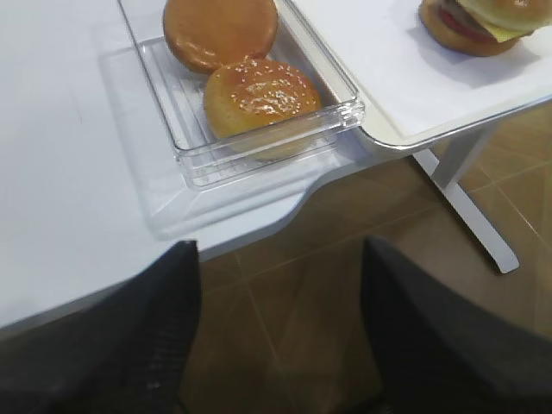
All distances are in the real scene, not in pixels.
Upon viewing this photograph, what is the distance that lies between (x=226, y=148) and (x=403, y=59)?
21.2cm

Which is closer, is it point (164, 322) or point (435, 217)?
point (164, 322)

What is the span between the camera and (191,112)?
351mm

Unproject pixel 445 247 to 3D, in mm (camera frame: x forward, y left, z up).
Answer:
(1119, -444, -160)

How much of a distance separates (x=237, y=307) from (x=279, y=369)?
17.0 cm

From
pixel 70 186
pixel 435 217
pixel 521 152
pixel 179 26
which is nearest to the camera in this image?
pixel 70 186

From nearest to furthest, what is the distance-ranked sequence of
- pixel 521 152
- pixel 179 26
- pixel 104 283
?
1. pixel 104 283
2. pixel 179 26
3. pixel 521 152

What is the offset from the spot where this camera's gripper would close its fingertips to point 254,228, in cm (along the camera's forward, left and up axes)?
(17.3, 1.6, -0.1)

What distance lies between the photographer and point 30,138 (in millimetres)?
332

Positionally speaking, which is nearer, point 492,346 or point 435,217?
point 492,346

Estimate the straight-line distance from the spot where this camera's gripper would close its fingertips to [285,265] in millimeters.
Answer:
971

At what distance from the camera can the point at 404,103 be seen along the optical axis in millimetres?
361

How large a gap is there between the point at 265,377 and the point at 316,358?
124 mm

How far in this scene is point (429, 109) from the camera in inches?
14.04

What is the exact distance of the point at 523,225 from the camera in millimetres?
1156

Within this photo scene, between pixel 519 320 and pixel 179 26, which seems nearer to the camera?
pixel 179 26

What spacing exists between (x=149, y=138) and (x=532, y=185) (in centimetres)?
122.3

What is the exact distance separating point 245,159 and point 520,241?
3.564ft

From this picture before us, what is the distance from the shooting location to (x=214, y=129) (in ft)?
1.049

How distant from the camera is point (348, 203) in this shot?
118.0 centimetres

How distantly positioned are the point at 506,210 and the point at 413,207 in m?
0.255

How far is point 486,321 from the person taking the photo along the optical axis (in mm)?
75

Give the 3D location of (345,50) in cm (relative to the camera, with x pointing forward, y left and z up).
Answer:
(39.9, -6.4, 12.9)

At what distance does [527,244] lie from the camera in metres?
1.127

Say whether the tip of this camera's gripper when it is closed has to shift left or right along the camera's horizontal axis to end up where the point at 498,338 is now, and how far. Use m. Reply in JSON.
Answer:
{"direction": "right", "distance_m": 0.034}

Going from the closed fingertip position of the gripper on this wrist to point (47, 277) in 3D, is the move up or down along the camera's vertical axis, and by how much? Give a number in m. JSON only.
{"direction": "down", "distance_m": 0.029}

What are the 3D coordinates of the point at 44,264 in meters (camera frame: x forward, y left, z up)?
(0.276, 0.150, -0.050)
